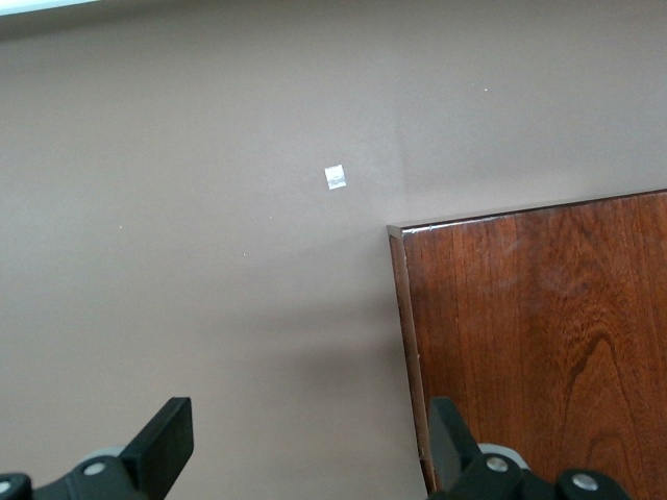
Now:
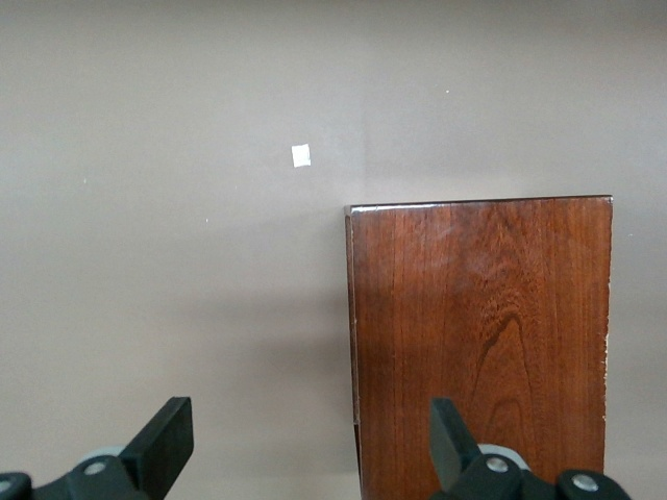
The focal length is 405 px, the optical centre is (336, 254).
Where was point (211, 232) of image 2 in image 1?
[249, 267]
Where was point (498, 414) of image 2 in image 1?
[597, 451]
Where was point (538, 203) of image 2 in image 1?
[618, 203]
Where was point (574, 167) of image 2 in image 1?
[641, 154]
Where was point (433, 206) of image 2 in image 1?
[494, 219]
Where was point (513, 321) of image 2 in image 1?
[602, 342]
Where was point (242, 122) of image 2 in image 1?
[271, 149]
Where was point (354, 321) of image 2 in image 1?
[417, 355]
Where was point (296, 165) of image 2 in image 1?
[331, 187]
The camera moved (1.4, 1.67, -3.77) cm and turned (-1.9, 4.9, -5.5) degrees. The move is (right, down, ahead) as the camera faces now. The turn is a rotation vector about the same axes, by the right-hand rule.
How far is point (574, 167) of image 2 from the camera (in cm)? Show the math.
Same point in image 1: (641, 154)
Lens distortion: small
Corrected for the turn = (641, 154) rotated by (1.9, -4.9, 5.5) degrees = (600, 173)
Shift in x = 600 - 574 = 26 px
Pixels from centre = 600 - 336 = 264 px
Depth = (focal length × move right - pixels from centre × move ahead) / shift = (405 × 1.4 - 264 × (-3.77)) / 26 = (567 - (-995.28)) / 26 = 1562.28 / 26 = 60.1 cm
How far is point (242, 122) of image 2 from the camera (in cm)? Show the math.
Same point in image 1: (271, 149)
Lens distortion: small
Corrected for the turn = (271, 149) rotated by (1.9, -4.9, 5.5) degrees = (246, 125)
Shift in x = 246 - 242 = 4 px, too small to triangulate
Estimated depth ≈ 57.6 cm
